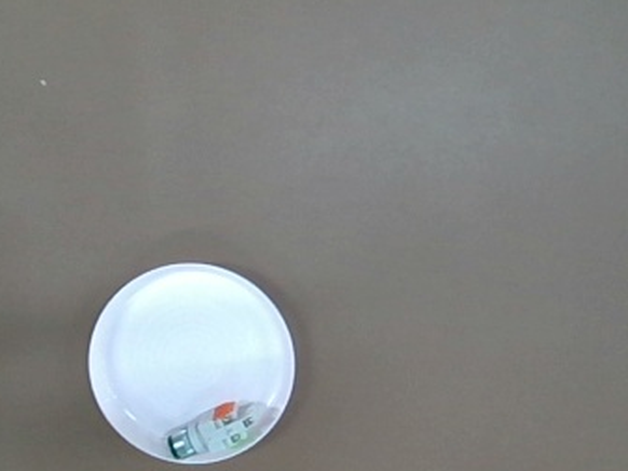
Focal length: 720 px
pixel column 317, row 347 distance to camera (mm) = 656
pixel column 427, row 134 depth (from camera) (mm) = 646
pixel column 369, row 114 range from camera (mm) = 644
